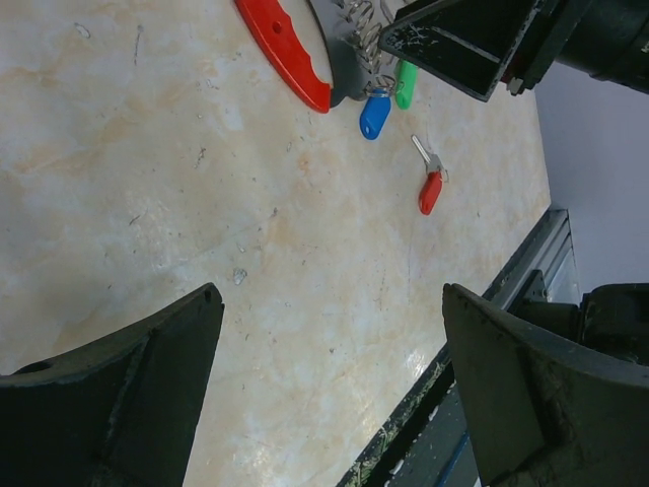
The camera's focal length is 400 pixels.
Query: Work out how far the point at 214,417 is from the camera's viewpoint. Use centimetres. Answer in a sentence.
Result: From where the picture was taken, the point at 214,417 is about 20.2 cm away.
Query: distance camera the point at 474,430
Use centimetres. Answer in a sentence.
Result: In camera coordinates, the point at 474,430 has a depth of 11.5 cm.
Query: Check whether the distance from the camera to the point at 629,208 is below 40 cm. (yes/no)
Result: no
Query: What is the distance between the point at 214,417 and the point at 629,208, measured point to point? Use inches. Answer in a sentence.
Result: The distance from the point at 214,417 to the point at 629,208 is 28.7 in.
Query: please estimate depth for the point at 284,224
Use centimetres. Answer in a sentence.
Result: Looking through the camera, the point at 284,224 is about 23.9 cm away.
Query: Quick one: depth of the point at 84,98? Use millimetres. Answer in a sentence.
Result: The depth of the point at 84,98 is 162 mm.
